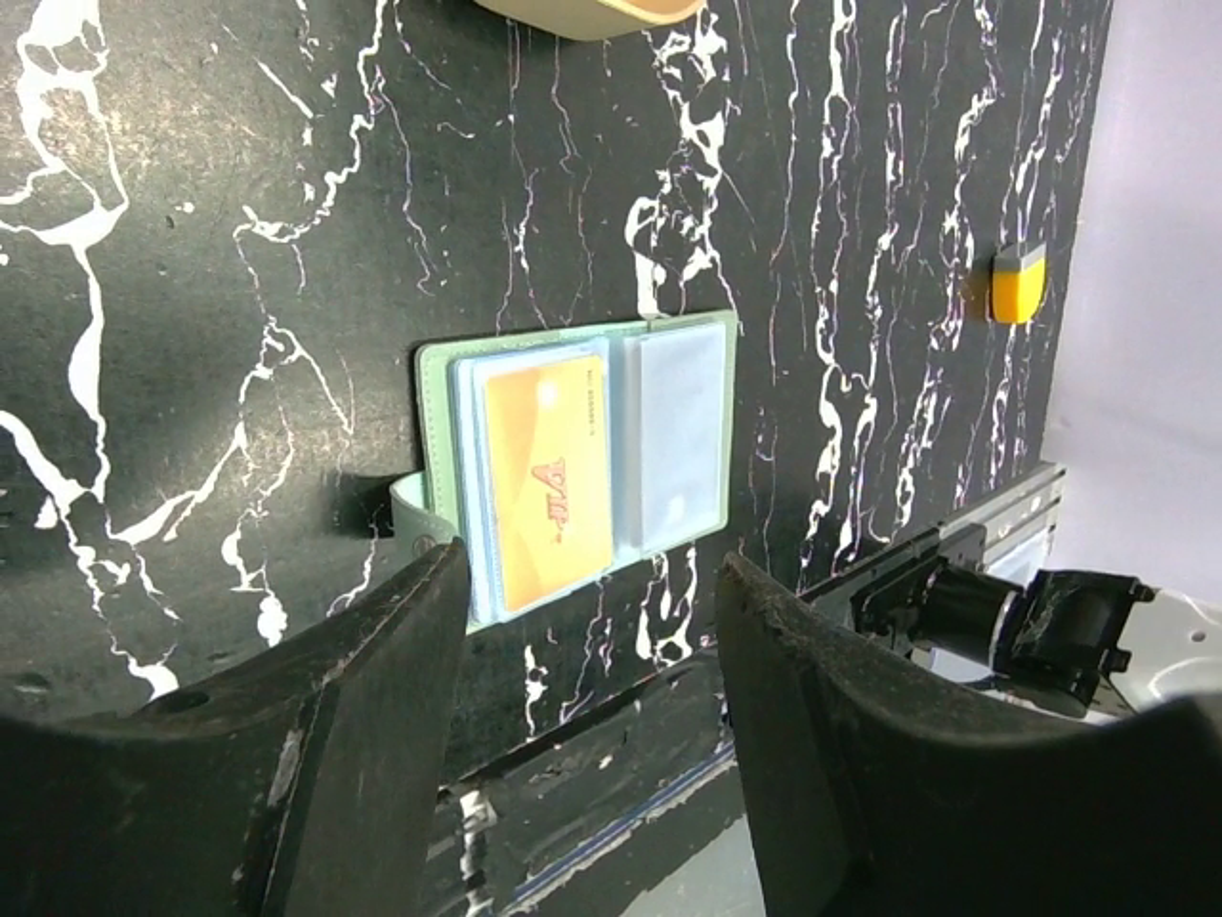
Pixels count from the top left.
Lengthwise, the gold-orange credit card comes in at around 8.5 cm.
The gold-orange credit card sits 26.3 cm from the camera.
